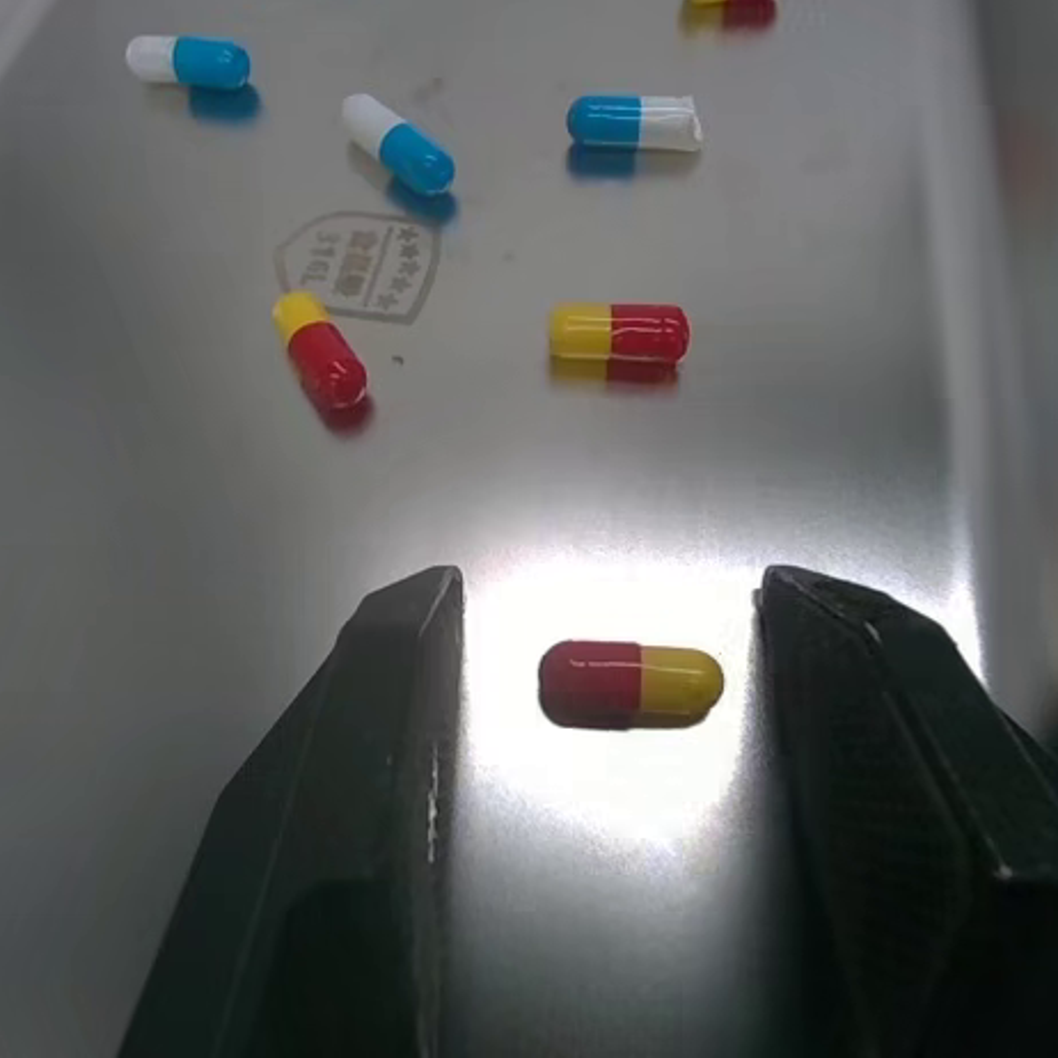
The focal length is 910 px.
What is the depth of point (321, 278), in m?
0.129
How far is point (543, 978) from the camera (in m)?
0.086
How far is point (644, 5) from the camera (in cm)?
15.7
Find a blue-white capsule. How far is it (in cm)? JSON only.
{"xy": [207, 62], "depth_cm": 14.3}
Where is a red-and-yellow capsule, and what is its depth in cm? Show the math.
Pixel: (594, 681)
Edge pixels: (539, 684), (722, 684)
Size in the image = 722 - 539 = 183 px
Real size ≈ 2.0 cm
Depth = focal length * real size / size in the image = 910 * 2.0 / 183 = 9.9 cm
